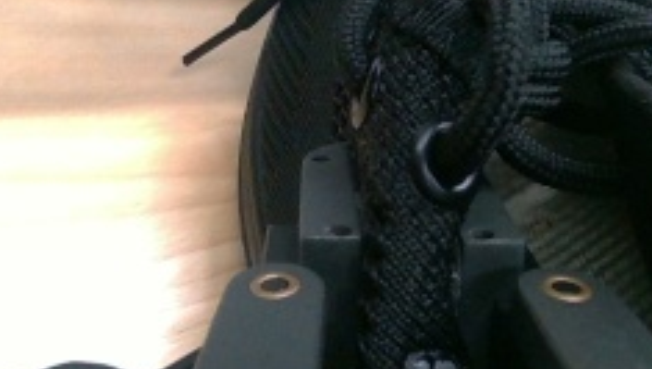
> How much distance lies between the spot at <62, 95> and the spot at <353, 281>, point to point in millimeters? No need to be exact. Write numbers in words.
One hundred twenty-three millimetres
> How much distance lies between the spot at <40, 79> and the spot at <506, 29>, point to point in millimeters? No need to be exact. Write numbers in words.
One hundred thirty-seven millimetres
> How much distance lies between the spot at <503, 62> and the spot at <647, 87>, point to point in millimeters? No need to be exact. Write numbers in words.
Thirty-one millimetres
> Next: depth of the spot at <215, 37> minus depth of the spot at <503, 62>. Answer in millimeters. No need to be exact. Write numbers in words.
One hundred eighteen millimetres
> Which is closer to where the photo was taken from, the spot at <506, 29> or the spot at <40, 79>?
The spot at <506, 29>
